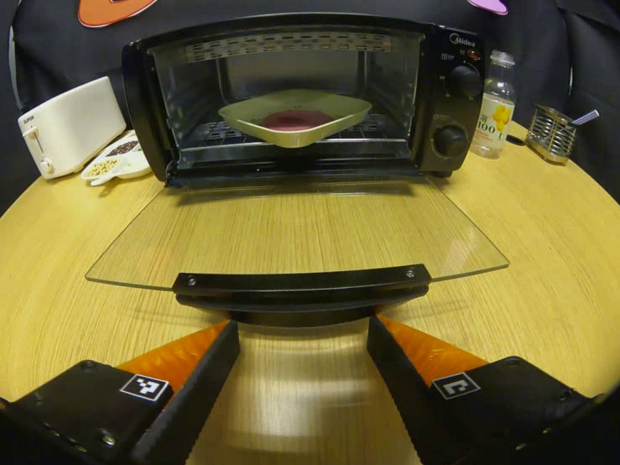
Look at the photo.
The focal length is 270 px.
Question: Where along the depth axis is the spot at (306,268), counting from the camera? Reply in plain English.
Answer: The spot at (306,268) appears at a camera distance of 0.188 m.

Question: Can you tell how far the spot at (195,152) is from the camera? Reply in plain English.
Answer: Measured from the camera, the spot at (195,152) is 0.233 m away.

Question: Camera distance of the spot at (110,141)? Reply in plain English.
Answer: The distance from the camera to the spot at (110,141) comes out to 0.369 m.

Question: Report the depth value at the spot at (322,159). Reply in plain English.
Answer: The range from the camera to the spot at (322,159) is 0.235 m.

